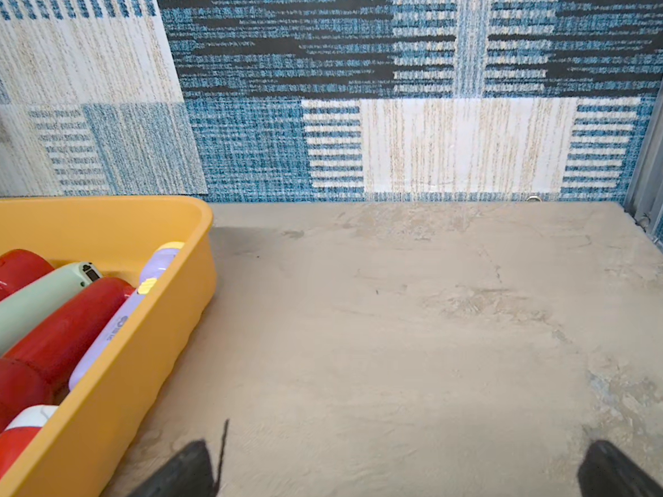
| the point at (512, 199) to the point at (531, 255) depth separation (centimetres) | 12.2 |
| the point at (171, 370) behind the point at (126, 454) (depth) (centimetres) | 4.8 |
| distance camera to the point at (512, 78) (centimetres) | 40.3 |
